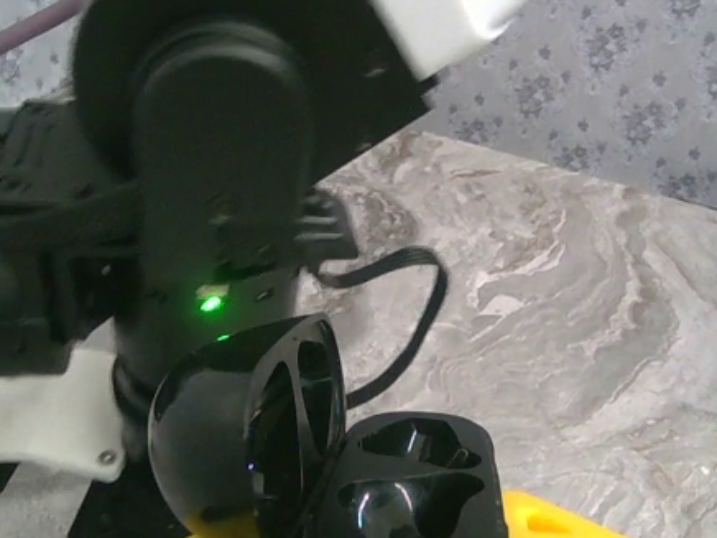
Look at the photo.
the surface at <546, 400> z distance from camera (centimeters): 40.2
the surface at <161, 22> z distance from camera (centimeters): 12.5
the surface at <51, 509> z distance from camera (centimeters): 33.1
